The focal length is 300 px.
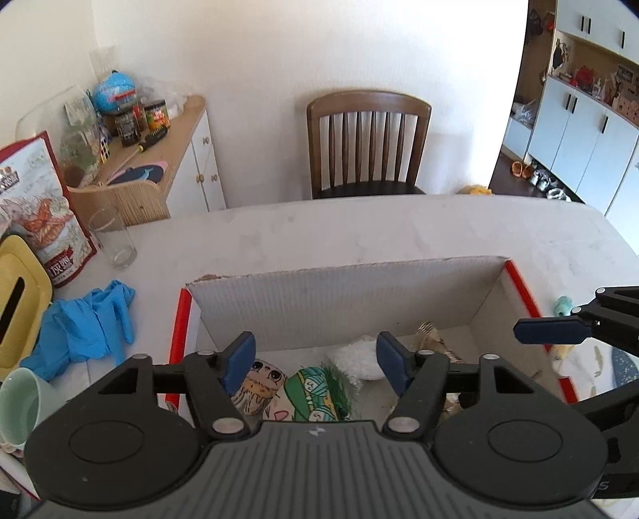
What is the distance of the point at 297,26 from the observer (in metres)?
0.724

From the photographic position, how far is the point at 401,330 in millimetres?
292

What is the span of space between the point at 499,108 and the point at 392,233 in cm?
114.7

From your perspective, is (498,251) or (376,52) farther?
(376,52)

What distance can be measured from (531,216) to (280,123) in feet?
2.783

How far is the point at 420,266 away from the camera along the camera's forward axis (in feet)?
0.755

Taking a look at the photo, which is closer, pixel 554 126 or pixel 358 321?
pixel 358 321

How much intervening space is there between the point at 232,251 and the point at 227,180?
31.29 inches

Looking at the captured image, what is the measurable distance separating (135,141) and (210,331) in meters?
0.662

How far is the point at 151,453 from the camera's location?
0.046 meters

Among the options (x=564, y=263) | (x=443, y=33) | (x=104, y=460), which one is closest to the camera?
(x=104, y=460)

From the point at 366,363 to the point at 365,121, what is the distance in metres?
0.943

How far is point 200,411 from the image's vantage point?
0.064 meters

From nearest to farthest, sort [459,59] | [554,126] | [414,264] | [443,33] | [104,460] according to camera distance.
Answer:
[104,460] → [414,264] → [443,33] → [459,59] → [554,126]

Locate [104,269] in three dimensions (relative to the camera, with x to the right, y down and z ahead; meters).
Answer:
(-0.322, 0.005, 0.373)

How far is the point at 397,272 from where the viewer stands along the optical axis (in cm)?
23.3

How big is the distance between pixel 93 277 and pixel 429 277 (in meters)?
0.450

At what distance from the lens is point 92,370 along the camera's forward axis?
0.262 meters

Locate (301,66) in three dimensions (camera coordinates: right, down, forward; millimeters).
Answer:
(-50, -661, 829)

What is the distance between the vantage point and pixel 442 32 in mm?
771

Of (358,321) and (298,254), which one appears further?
(298,254)

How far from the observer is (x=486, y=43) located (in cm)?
79.3

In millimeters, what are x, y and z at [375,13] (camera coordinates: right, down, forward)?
(195, -837, 712)
